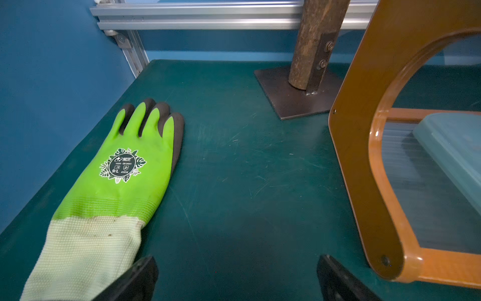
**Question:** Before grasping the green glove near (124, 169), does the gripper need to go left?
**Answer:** yes

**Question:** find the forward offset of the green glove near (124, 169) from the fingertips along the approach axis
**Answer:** I'd say 100 mm.

